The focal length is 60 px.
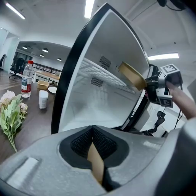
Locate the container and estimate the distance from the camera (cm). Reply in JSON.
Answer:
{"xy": [133, 75], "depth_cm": 23.0}

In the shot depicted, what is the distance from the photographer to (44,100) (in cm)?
22.8

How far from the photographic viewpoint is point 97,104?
0.454m

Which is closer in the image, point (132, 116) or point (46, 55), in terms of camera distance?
point (132, 116)

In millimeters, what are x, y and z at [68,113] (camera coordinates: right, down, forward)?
(-128, 71, 231)

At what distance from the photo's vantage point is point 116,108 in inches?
16.86

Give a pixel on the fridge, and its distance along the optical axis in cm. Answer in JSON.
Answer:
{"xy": [97, 88], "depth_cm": 40.4}

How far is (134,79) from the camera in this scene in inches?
9.11

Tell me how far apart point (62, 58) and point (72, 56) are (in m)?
3.593

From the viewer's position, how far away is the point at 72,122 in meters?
0.198

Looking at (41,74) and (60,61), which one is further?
(60,61)

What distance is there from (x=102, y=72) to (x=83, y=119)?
210 mm

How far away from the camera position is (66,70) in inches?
3.71

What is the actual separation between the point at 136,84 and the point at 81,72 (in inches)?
11.52

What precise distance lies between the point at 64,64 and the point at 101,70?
119mm

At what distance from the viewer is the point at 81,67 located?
21.7 centimetres

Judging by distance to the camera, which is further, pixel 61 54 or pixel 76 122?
pixel 61 54

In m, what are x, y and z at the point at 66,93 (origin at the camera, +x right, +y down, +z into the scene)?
(-0.067, -0.010, 0.113)

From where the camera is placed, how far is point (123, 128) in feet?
1.208
